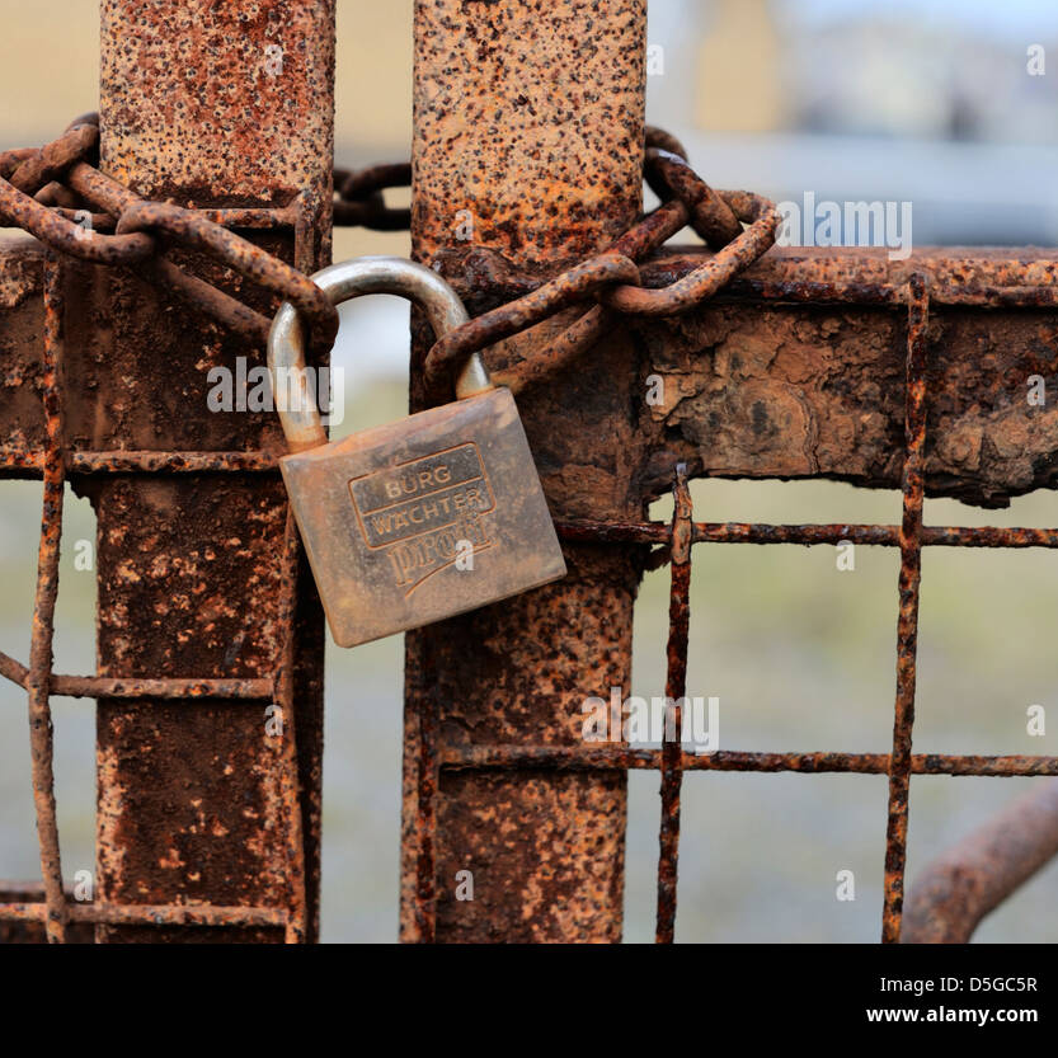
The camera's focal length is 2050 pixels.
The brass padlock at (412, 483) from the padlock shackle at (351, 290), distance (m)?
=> Around 0.044 metres.
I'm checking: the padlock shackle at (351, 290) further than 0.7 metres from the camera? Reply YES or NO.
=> NO.
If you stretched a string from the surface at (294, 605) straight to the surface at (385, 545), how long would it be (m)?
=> Around 0.034 metres.
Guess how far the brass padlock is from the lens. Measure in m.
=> Around 0.423 metres.
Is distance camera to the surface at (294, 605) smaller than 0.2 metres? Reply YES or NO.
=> NO.
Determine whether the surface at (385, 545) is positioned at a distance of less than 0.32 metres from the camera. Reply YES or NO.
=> NO.
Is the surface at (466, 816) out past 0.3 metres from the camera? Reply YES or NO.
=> YES.
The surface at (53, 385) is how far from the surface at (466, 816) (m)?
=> Around 0.134 metres.
